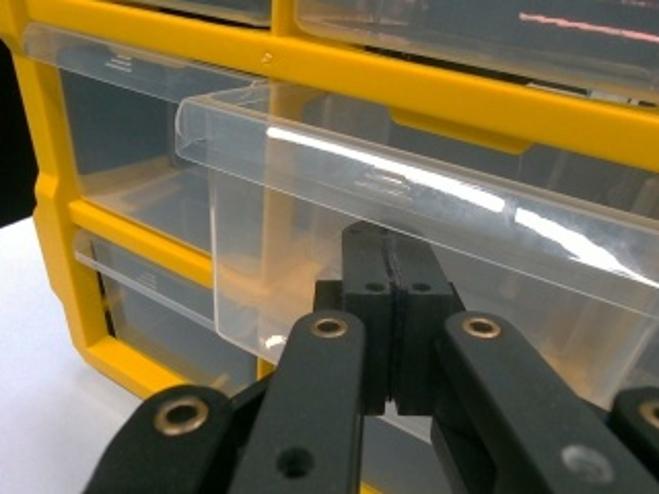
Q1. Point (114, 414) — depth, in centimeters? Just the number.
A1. 27

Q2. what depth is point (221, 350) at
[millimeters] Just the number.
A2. 226

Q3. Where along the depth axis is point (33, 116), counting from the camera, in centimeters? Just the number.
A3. 21

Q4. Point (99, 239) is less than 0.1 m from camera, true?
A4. no

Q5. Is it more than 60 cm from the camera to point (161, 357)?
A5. no

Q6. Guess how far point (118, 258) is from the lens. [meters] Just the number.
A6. 0.23

